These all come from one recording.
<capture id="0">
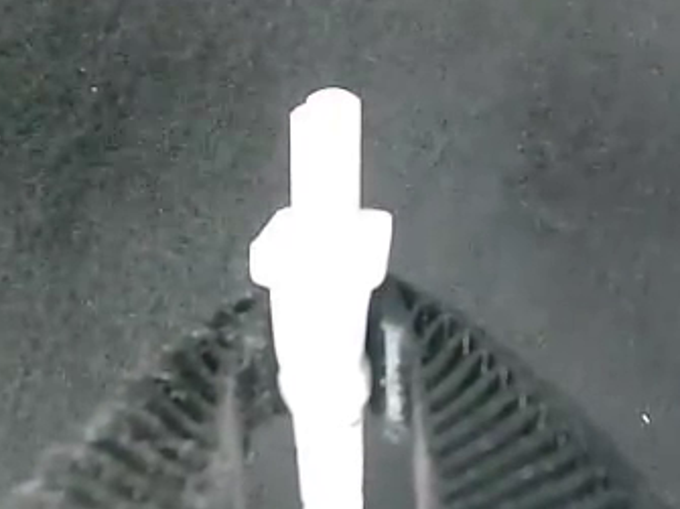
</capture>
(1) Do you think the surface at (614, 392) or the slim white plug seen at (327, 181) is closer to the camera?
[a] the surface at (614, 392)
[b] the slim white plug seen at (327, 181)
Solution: [b] the slim white plug seen at (327, 181)
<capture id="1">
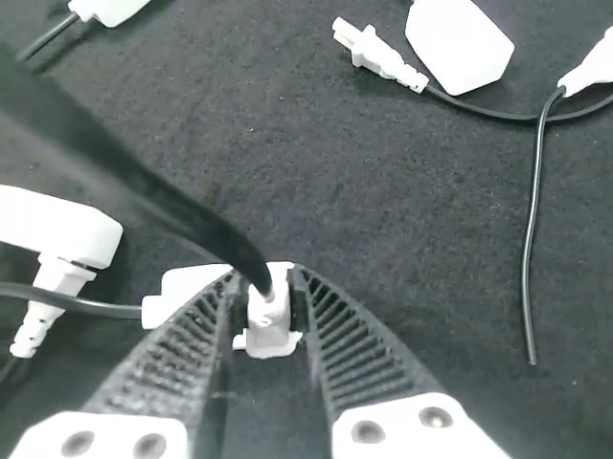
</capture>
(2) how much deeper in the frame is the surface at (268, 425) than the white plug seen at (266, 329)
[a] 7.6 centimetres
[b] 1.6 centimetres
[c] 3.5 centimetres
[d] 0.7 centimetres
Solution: [c] 3.5 centimetres
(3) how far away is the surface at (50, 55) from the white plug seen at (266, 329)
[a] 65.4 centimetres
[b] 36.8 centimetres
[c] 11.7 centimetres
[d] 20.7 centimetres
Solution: [d] 20.7 centimetres
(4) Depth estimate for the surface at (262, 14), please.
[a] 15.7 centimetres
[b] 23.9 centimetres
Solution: [b] 23.9 centimetres
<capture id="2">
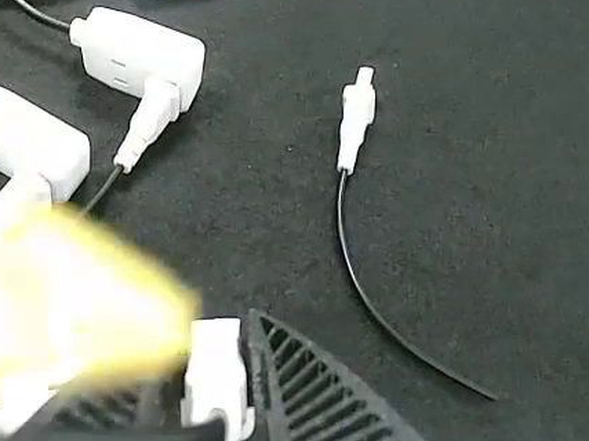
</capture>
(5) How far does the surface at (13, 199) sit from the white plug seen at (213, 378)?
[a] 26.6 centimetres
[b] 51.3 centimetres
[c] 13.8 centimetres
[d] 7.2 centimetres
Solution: [c] 13.8 centimetres
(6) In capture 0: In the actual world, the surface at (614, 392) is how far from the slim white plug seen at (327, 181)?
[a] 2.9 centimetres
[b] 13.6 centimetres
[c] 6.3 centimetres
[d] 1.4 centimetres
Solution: [b] 13.6 centimetres
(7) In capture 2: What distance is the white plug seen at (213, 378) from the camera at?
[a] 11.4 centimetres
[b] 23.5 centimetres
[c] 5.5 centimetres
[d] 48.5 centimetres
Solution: [a] 11.4 centimetres
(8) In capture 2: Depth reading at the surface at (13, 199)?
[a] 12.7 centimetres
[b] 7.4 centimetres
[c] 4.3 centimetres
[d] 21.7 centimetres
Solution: [d] 21.7 centimetres
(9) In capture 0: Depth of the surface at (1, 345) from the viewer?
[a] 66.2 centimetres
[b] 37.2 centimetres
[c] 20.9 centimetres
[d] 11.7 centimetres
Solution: [c] 20.9 centimetres
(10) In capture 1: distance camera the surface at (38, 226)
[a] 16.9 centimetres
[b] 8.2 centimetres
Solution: [a] 16.9 centimetres
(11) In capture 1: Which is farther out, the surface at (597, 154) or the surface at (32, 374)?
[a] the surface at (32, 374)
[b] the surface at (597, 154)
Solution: [b] the surface at (597, 154)
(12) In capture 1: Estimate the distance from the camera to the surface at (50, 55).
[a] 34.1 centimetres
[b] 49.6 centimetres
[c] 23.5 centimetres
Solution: [c] 23.5 centimetres
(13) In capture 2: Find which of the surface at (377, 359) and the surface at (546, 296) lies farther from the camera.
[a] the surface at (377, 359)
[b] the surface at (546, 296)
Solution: [b] the surface at (546, 296)
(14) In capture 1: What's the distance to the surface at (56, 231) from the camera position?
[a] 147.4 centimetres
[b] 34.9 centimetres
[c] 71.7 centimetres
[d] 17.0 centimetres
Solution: [d] 17.0 centimetres
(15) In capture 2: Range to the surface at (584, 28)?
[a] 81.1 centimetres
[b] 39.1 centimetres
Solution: [b] 39.1 centimetres
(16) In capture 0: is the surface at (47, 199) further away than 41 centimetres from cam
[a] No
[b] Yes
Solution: [a] No
